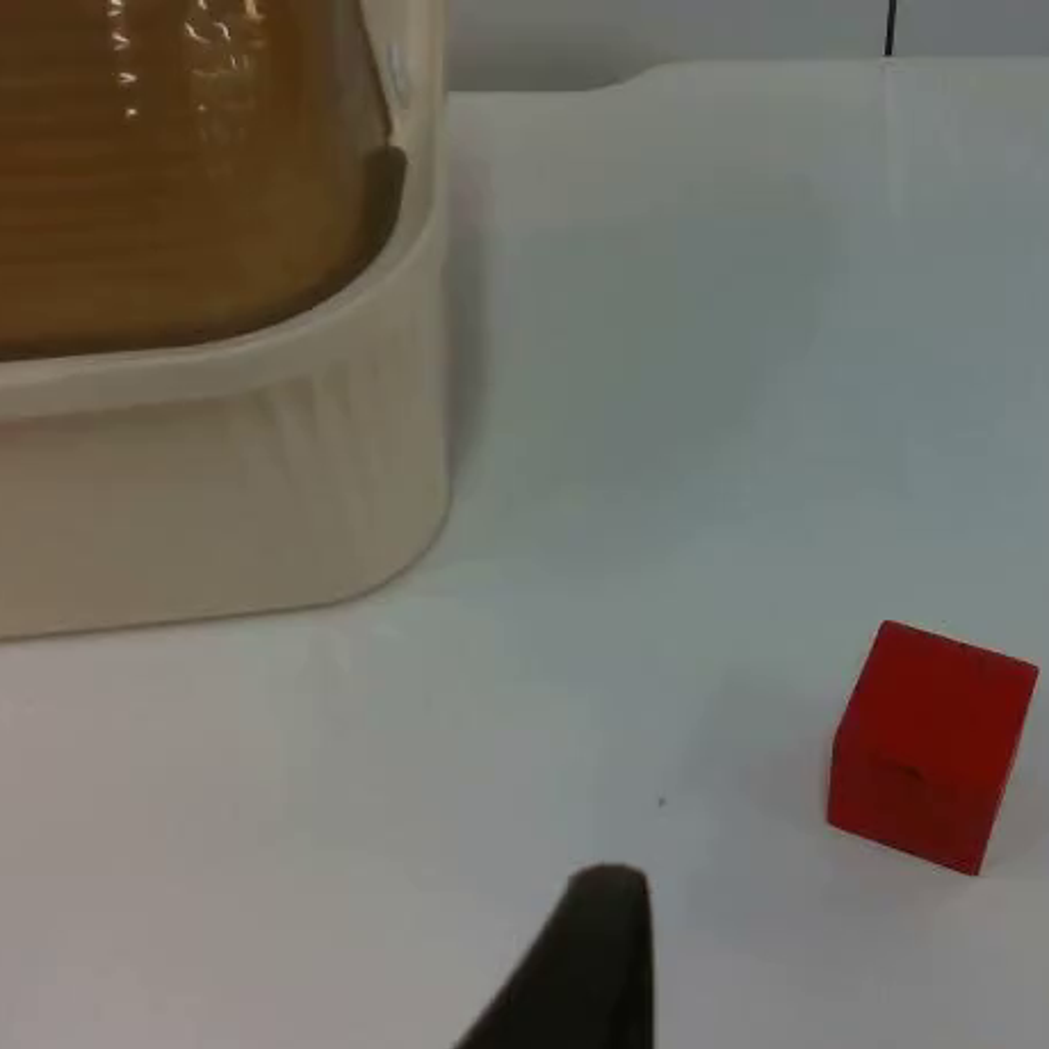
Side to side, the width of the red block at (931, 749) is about 2.0 in.
